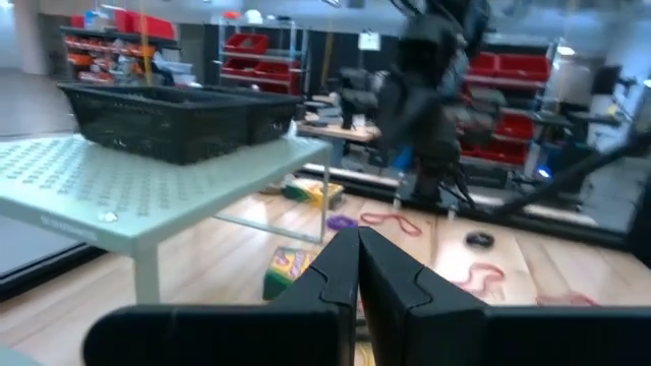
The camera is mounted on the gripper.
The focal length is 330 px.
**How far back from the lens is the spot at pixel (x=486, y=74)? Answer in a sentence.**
The z-distance from the camera to the spot at pixel (x=486, y=74) is 386 cm.

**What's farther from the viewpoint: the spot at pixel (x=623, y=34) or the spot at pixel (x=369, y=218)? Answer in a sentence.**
In this photo, of the spot at pixel (x=623, y=34) and the spot at pixel (x=369, y=218), the more distant one is the spot at pixel (x=623, y=34).

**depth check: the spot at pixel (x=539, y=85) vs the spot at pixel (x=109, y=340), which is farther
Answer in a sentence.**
Seen from the camera, of the spot at pixel (x=539, y=85) and the spot at pixel (x=109, y=340) the further one is the spot at pixel (x=539, y=85).

